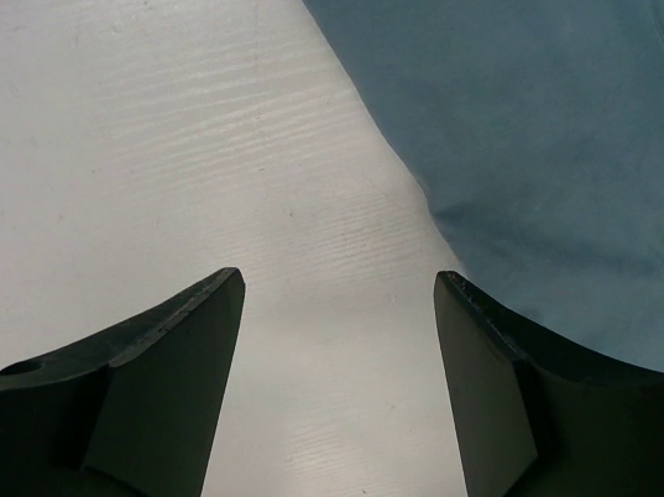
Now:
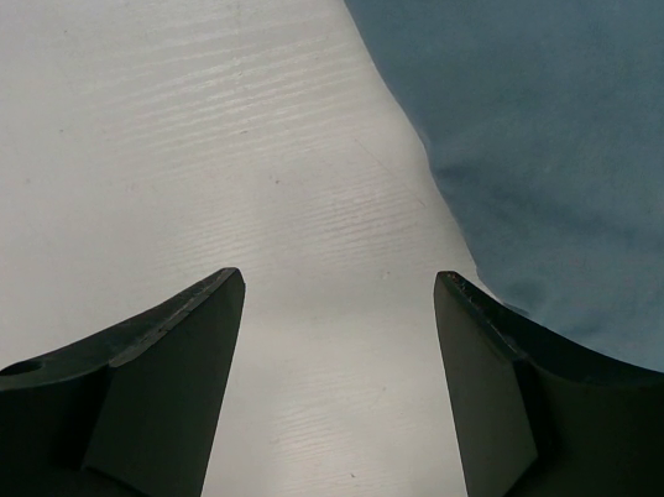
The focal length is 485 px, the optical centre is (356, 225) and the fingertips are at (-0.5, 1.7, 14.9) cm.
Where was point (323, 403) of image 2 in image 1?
[334, 422]
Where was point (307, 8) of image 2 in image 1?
[317, 58]
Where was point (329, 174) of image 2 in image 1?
[339, 207]
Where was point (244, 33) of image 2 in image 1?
[261, 82]
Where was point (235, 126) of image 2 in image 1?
[253, 165]
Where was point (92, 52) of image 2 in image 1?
[123, 101]
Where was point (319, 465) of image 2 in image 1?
[332, 482]
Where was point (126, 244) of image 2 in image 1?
[151, 274]
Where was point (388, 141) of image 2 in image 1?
[393, 179]
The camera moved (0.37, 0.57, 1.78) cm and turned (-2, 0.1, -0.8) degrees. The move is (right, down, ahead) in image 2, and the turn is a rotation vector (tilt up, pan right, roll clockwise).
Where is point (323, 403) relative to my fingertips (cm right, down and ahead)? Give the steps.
Same point in image 1: (334, 422)
Lens distortion: small
Without the rotation = (334, 422) rotated by (2, -0.1, 0.8) degrees = (331, 402)
Shift in x = 331 - 323 = 8 px, too small to triangulate
Estimated depth ~ 27.7 cm
Right of the camera = (x - centre x) * depth / focal length = (323 - 356) * 27.7 / 485 = -1.9 cm
Down from the camera = (y - centre y) * depth / focal length = (403 - 225) * 27.7 / 485 = 10.2 cm
Offset = (right, down, depth) - fingertips = (-1.9, 10.2, 27.7) - (-0.5, 1.7, 14.9) = (-1.4, 8.5, 12.8) cm
Between the fingers? no
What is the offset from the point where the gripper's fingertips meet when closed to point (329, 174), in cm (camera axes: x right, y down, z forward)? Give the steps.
Same point in image 1: (339, 207)
Lens distortion: small
Without the rotation = (339, 207) rotated by (2, -0.1, 0.8) degrees = (338, 190)
Shift in y = 190 - 174 = 16 px
Pixels from centre = 190 - 225 = -35 px
Depth = (focal length * move down - pixels from centre * move ahead) / shift = (485 * 0.57 - (-35) * 1.78) / 16 = (276.45 - (-62.3)) / 16 = 338.75 / 16 = 21.2 cm
Right of the camera = (x - centre x) * depth / focal length = (329 - 356) * 21.2 / 485 = -1.2 cm
Down from the camera = (y - centre y) * depth / focal length = (174 - 225) * 21.2 / 485 = -2.2 cm
Offset = (right, down, depth) - fingertips = (-1.2, -2.2, 21.2) - (-0.5, 1.7, 14.9) = (-0.7, -3.9, 6.3) cm
Between the fingers? no
